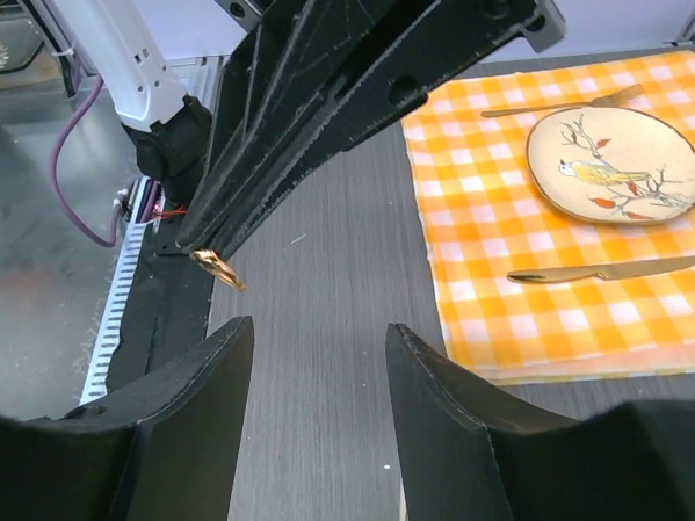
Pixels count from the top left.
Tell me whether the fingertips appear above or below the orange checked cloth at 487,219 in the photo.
In the photo, the fingertips are below the orange checked cloth at 487,219.
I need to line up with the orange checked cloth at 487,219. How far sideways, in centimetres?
Close to 19.5 cm right.
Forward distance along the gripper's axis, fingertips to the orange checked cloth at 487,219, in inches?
It's 12.6 in.
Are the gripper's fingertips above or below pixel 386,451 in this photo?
In the photo, the gripper's fingertips are above pixel 386,451.
